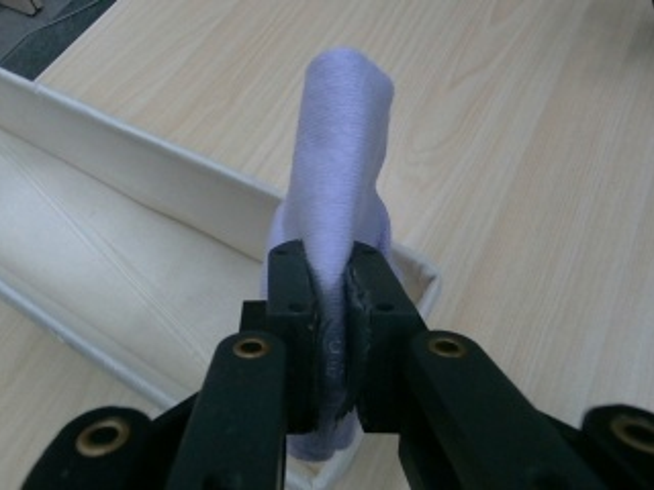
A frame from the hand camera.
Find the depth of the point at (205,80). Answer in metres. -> 0.374 m
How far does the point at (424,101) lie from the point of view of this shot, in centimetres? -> 35.8 cm
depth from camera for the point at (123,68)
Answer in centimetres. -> 38.3 cm
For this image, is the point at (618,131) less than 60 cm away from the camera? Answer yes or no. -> Yes
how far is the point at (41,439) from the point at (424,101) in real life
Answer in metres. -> 0.353 m
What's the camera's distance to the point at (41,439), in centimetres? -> 24.5 cm
